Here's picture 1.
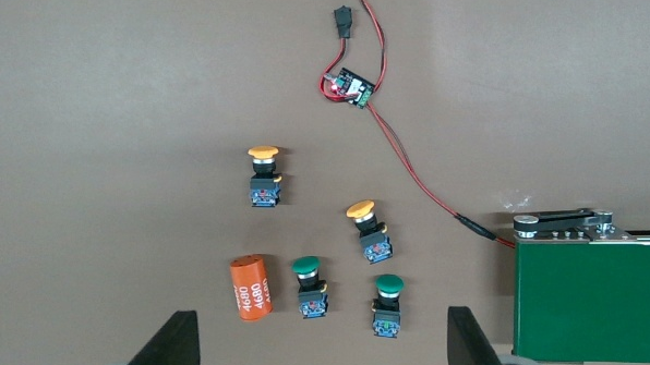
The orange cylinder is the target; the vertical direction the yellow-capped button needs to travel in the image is down.
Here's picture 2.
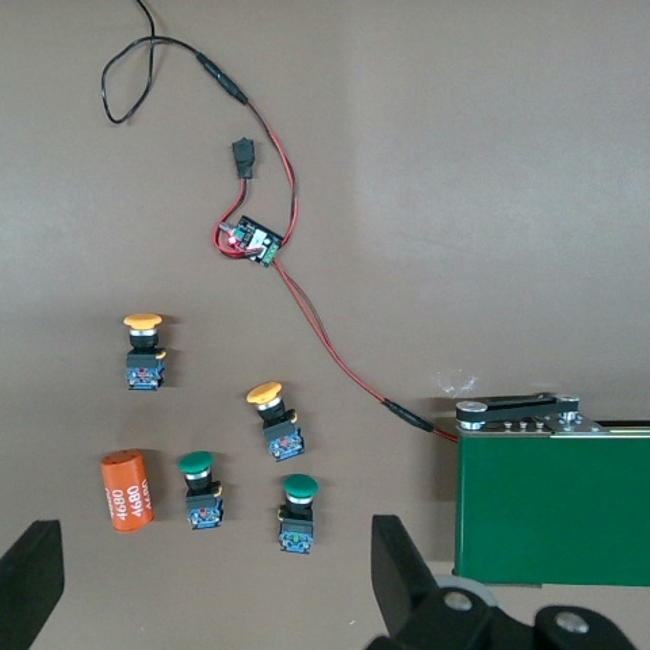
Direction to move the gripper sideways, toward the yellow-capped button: right.
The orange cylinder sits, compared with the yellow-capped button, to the left in the photo.
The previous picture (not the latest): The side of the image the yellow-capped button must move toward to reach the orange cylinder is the left.
